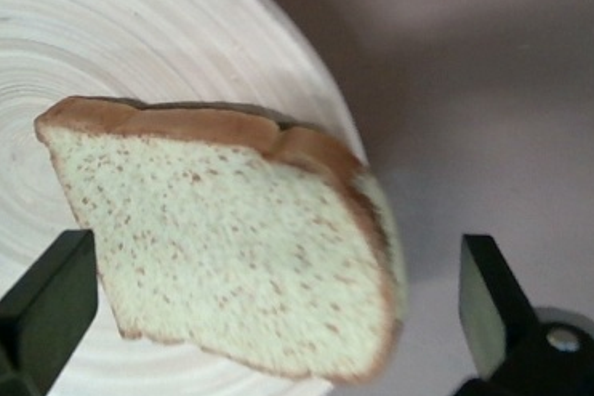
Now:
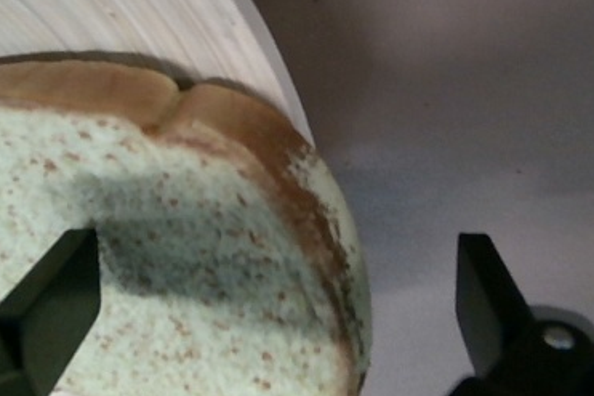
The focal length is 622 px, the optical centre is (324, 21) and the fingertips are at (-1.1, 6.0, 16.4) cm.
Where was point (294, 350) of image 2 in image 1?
[354, 302]
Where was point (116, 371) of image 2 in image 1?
[227, 323]
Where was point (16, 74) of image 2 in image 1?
[173, 117]
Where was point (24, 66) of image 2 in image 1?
[176, 112]
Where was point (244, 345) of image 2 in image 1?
[320, 299]
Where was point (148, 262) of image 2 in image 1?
[258, 242]
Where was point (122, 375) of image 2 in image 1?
[232, 327]
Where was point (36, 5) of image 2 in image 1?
[183, 72]
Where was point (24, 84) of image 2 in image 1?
[182, 124]
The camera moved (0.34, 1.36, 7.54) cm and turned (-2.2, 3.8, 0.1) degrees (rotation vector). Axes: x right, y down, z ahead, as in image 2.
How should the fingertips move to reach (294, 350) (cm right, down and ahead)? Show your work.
Match in image 1: (354, 302)
Lens distortion: small
With the camera's turn undone = (354, 302) rotated by (2.2, -3.8, -0.1) degrees = (313, 273)
Parallax in y = 273 − 350 = -77 px
Pixels from centre = 273 − 21 = 252 px
Depth = (focal length × move down − pixels from centre × move ahead) / parallax = (622 × 1.36 − 252 × 7.54) / (-77) = (845.92 − 1900.08) / (-77) = -1054.16 / (-77) = 13.7 cm
Right of the camera = (x − centre x) × depth / focal length = (294 − 324) × 13.7 / 622 = -0.7 cm
Down from the camera = (y − centre y) × depth / focal length = (350 − 21) × 13.7 / 622 = 7.2 cm
From the fingertips = (right, down, depth) − fingertips = (-0.7, 7.2, 13.7) − (-1.1, 6.0, 16.4) = (0.4, 1.2, -2.7) cm
If I closed now, would that point be between the fingertips? maybe
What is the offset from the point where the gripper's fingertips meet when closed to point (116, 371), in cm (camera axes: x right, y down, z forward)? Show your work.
Match in image 1: (227, 323)
Lens distortion: small
With the camera's turn undone = (227, 323) rotated by (2.2, -3.8, -0.1) degrees = (187, 298)
Parallax in y = 298 − 371 = -73 px
Pixels from centre = 298 − 21 = 277 px
Depth = (focal length × move down − pixels from centre × move ahead) / parallax = (622 × 1.36 − 277 × 7.54) / (-73) = (845.92 − 2088.58) / (-73) = -1242.66 / (-73) = 17.0 cm
Right of the camera ≈ -5.8 cm
Down from the camera ≈ 9.7 cm
From the fingertips = (right, down, depth) − fingertips = (-5.8, 9.7, 17.0) − (-1.1, 6.0, 16.4) = (-4.7, 3.7, 0.6) cm
If I closed now, would that point be between the fingertips? no
